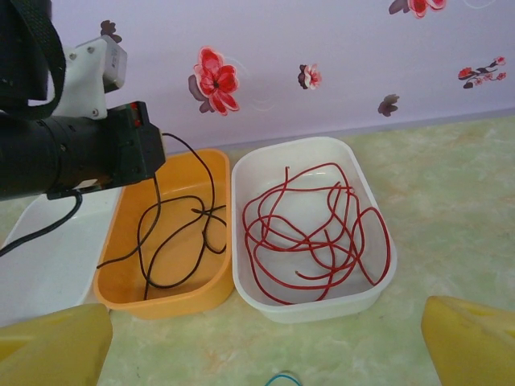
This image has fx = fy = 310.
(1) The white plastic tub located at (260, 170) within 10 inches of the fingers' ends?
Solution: No.
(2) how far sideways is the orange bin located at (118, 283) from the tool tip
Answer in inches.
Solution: 6.9 inches to the left.
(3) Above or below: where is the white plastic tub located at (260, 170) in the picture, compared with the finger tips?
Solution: Above.
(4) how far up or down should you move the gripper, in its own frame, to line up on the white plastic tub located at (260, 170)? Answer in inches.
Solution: 3.6 inches down.
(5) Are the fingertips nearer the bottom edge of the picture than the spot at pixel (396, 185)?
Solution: Yes.
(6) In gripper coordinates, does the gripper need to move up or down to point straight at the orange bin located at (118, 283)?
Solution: Down.
